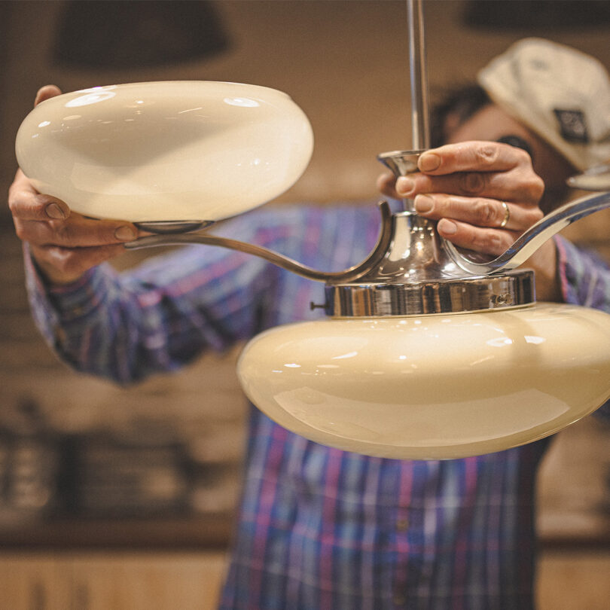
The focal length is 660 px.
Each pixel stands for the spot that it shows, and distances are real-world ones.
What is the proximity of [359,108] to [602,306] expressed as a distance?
1.83 meters

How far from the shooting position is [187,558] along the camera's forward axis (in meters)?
1.88

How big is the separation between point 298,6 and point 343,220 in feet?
4.53

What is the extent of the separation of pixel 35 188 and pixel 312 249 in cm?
81

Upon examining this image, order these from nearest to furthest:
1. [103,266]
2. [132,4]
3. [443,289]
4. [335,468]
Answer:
[443,289], [103,266], [335,468], [132,4]

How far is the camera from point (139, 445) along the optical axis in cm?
225

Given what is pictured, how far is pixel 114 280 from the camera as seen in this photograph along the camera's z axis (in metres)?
0.83

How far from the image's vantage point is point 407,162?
12.7 inches

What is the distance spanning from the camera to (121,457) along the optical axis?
2250mm

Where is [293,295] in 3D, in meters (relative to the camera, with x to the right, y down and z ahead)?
(-0.02, -0.02, 1.07)

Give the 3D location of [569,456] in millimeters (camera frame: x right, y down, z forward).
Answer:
(824, 473, 2041)

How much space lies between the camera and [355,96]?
220cm

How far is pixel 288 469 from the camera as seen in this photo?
1.00m

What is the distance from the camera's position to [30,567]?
76.0 inches

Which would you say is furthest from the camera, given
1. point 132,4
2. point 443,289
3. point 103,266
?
point 132,4

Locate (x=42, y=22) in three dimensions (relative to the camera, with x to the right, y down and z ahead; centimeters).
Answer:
(-93, -100, 231)

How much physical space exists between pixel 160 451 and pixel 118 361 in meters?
1.43

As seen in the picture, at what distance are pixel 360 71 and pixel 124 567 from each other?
67.7 inches

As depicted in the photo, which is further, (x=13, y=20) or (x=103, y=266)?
(x=13, y=20)

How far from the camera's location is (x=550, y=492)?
203 centimetres

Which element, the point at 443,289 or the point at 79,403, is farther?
the point at 79,403

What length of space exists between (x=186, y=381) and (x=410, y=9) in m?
2.00

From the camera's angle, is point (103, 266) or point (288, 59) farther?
point (288, 59)
